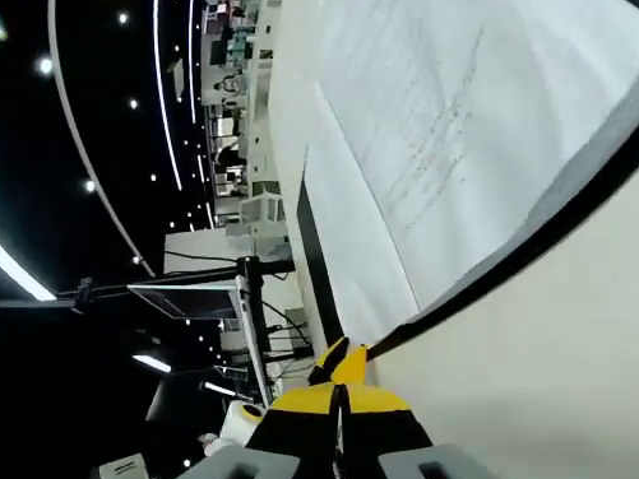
What's the camera-distance offset of the spot at pixel (351, 157) beyond the spot at pixel (472, 409)?
(A) 8cm
(B) 11cm

B

camera to the spot at pixel (369, 328) longer than camera to the spot at pixel (550, 315)?
(A) Yes
(B) No

A

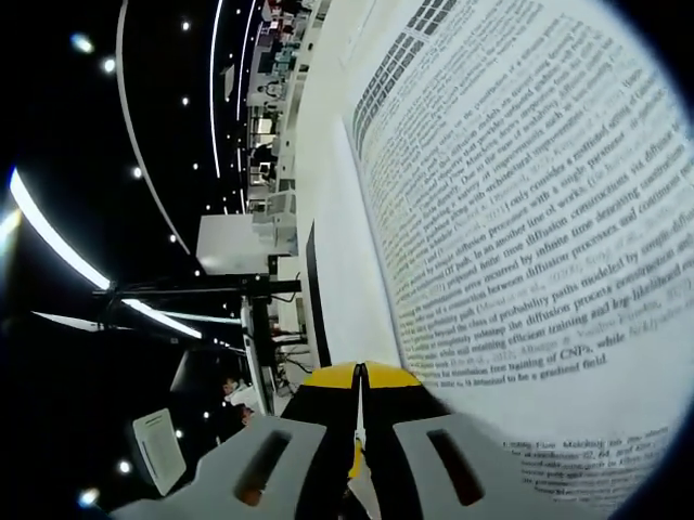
What's the camera-distance offset of the spot at pixel (308, 166) beyond the spot at pixel (322, 86)?
(A) 24cm
(B) 11cm
(C) 52cm
(D) 5cm

B

camera to the spot at pixel (419, 131) longer than camera to the spot at pixel (281, 243)?
(A) Yes
(B) No

B

